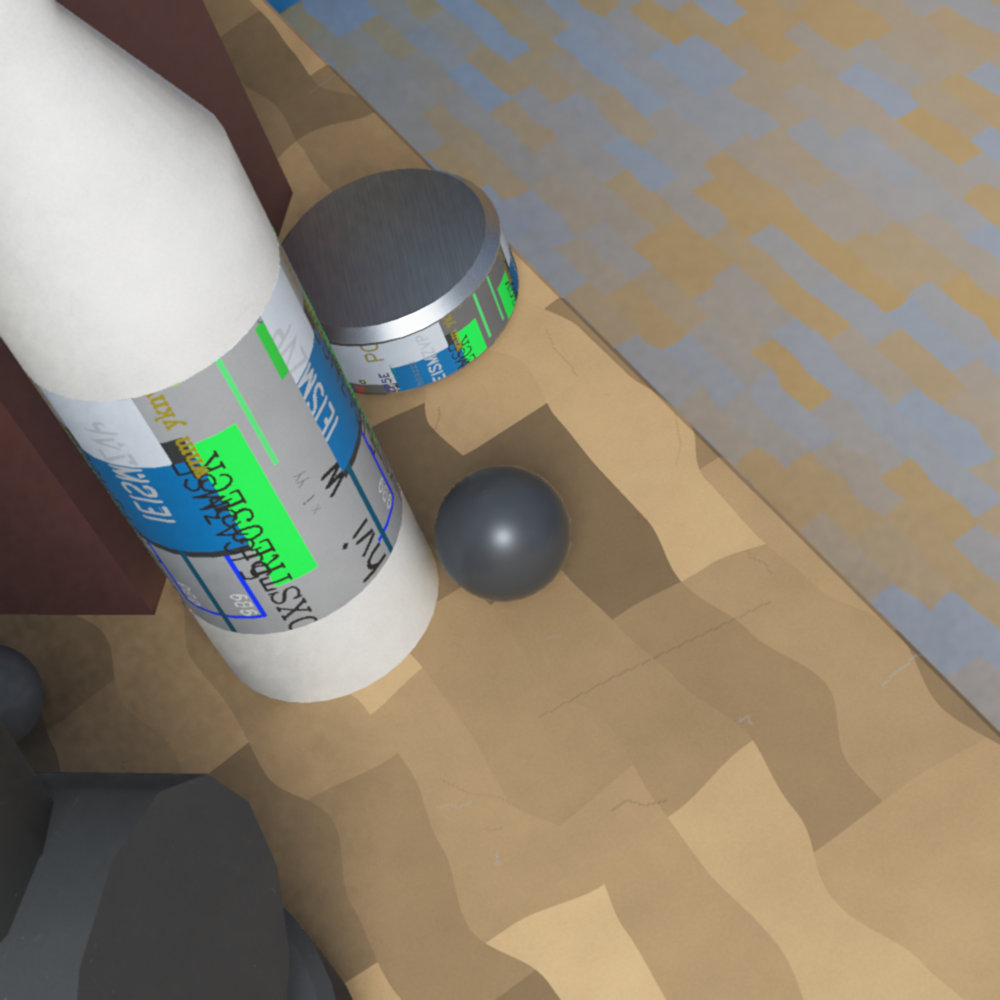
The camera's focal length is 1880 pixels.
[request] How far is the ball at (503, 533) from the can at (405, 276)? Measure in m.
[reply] 0.125
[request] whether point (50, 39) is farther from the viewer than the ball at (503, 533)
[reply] No.
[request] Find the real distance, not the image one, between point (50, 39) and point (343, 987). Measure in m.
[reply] 0.262
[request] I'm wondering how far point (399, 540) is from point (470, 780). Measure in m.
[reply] 0.076
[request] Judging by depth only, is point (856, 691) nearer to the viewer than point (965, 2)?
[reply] Yes.
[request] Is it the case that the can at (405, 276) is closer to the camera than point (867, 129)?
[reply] Yes.
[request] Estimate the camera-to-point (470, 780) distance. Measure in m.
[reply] 0.560
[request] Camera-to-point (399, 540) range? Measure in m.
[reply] 0.573
